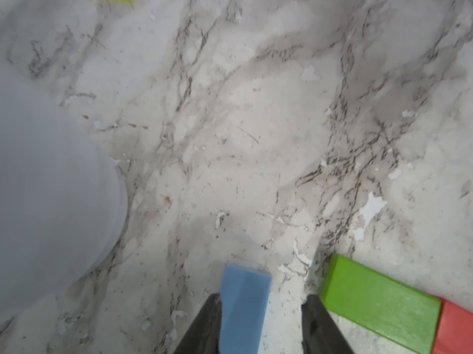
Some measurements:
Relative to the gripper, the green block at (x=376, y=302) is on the right.
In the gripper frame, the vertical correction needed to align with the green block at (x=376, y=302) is 0.03 m down.
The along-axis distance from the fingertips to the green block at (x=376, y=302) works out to 0.02 m.
